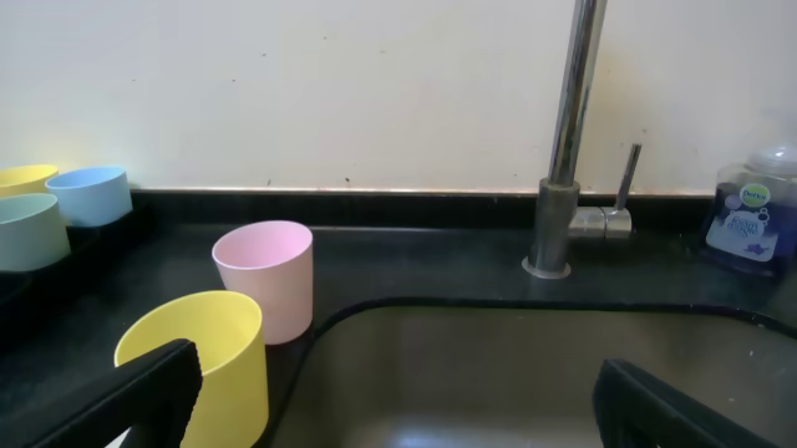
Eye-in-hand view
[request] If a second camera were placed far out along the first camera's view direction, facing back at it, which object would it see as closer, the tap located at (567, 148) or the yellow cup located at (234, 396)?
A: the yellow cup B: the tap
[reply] B
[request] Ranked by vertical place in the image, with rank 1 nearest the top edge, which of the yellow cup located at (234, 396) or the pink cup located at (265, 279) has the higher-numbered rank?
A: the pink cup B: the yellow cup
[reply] B
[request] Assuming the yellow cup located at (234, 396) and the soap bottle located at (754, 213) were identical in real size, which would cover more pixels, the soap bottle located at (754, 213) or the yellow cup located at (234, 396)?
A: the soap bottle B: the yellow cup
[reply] B
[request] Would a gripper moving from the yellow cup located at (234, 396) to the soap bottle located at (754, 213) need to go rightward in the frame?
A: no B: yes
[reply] B
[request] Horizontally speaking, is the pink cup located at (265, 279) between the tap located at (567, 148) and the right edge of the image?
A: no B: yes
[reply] A
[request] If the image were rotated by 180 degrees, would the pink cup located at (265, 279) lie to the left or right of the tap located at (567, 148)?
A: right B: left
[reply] A
